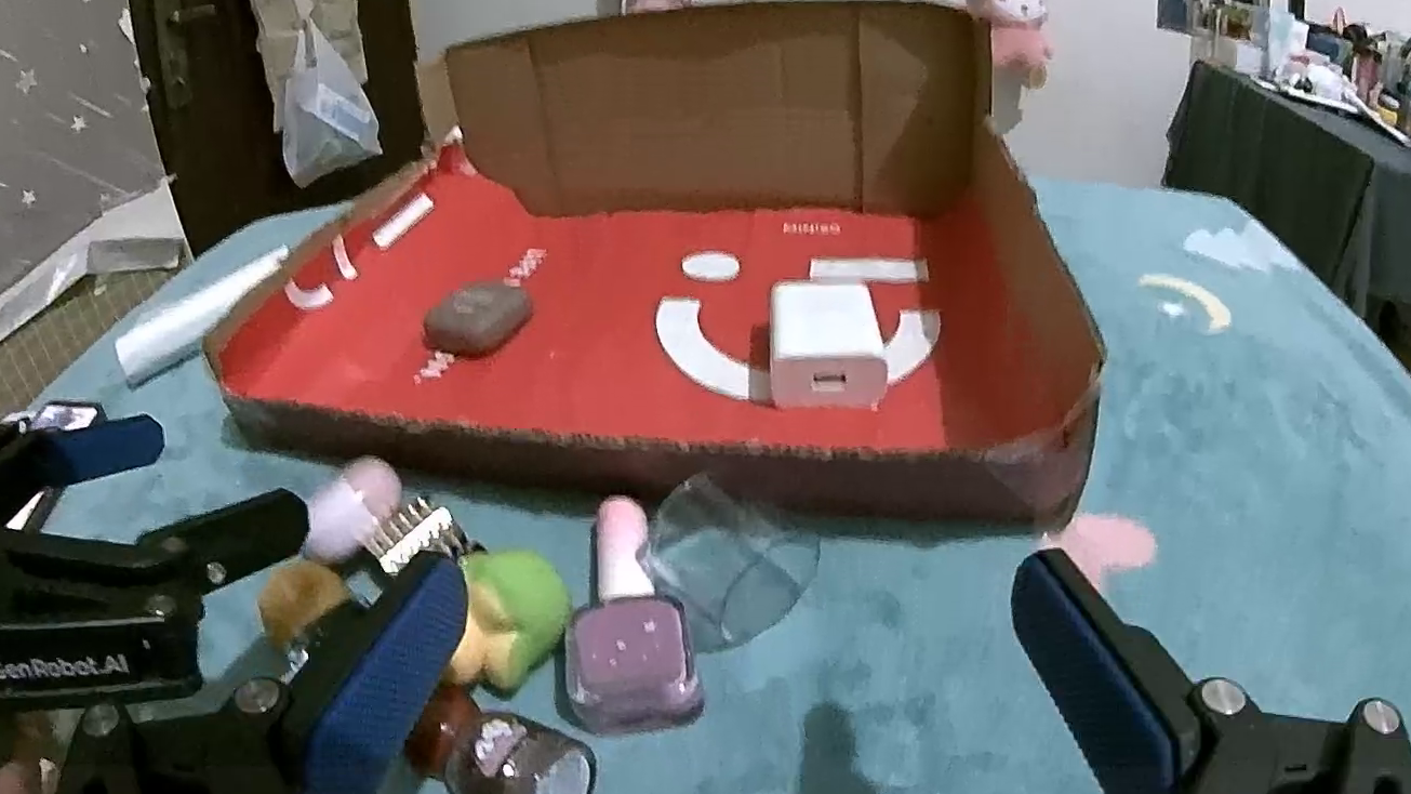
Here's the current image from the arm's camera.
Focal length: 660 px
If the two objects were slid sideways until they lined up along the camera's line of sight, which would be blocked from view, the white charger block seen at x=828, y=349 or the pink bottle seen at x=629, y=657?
the white charger block
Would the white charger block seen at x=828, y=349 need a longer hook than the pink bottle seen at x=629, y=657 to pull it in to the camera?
yes
